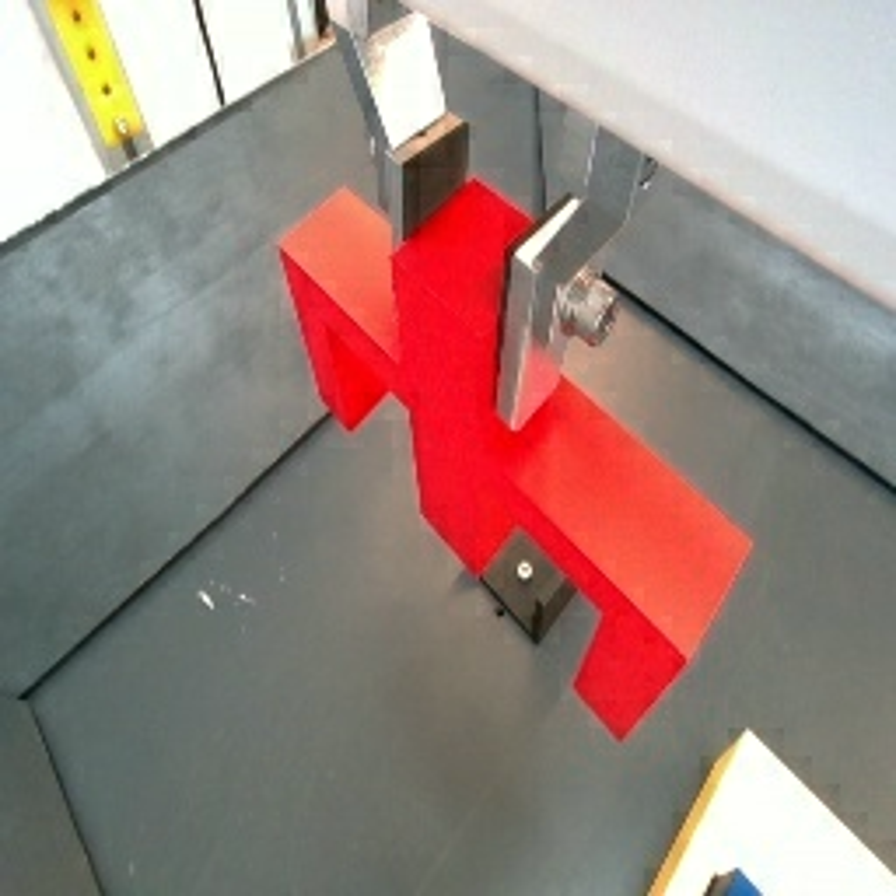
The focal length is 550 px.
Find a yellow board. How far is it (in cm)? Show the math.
Location: (82, 29)
Edges: (78, 75), (117, 59)
Apparent size = √((117 - 78)² + (75 - 59)²) = 42 px
Actual size ≈ 3.4 cm
Depth = focal length × actual size / apparent size = 550 × 3.4 / 42 = 44.5 cm
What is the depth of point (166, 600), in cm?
41.5
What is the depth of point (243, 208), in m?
0.443
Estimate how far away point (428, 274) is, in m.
0.144
